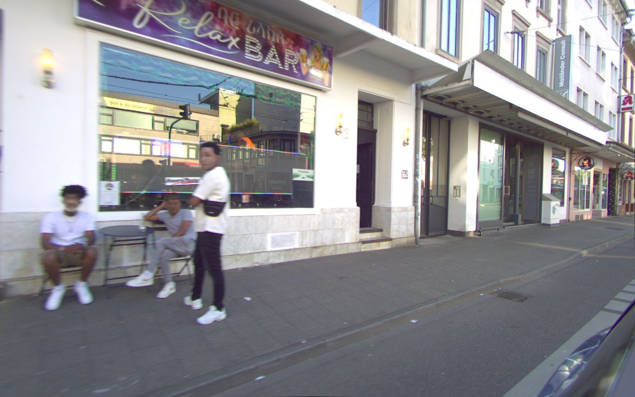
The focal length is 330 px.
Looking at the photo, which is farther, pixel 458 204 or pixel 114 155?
pixel 458 204

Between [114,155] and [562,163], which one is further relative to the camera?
[562,163]

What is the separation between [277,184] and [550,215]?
1316 centimetres

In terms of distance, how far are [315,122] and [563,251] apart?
7.36m

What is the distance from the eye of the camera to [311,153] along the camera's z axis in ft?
20.7

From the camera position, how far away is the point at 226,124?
11146 mm

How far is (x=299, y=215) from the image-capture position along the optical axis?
6114mm

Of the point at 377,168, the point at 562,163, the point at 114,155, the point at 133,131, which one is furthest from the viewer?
the point at 562,163

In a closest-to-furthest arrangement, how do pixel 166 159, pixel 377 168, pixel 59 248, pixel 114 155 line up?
pixel 59 248 → pixel 114 155 → pixel 166 159 → pixel 377 168

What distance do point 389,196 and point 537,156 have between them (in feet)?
32.4

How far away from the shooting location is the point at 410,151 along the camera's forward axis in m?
8.15

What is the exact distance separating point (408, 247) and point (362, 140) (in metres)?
2.69

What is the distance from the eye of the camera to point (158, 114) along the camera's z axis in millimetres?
9797

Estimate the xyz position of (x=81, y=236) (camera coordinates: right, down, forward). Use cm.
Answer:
(-268, 46, 379)

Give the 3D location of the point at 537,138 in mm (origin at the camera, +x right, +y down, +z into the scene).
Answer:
(8985, -2186, 13162)

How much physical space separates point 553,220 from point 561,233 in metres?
2.67

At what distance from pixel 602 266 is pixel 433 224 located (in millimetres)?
4267

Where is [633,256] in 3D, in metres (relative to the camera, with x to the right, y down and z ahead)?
(8.25, 1.52, 8.46)

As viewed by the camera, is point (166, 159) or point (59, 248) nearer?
point (59, 248)

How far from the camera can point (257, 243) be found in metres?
5.60

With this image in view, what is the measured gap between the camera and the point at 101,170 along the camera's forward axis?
14.2ft

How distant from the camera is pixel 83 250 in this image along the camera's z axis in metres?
3.53

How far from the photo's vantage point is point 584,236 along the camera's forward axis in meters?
11.1
